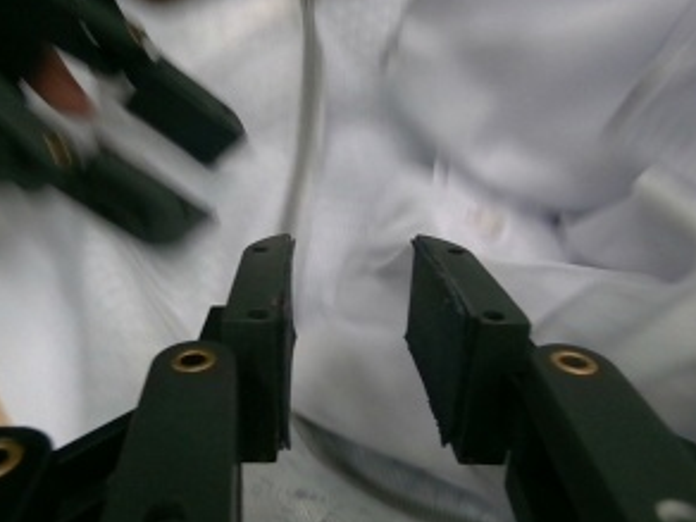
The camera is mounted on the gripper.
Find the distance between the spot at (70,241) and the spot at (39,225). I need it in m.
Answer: 0.015 m
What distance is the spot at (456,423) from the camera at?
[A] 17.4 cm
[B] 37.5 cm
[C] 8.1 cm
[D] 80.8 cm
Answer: C
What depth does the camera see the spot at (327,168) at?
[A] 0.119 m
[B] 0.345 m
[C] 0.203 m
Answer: C
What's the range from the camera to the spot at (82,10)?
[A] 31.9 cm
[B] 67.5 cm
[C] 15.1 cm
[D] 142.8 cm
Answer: C
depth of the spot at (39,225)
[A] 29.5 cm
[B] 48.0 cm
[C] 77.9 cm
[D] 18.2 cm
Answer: D
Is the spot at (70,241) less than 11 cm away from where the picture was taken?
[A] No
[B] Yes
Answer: A
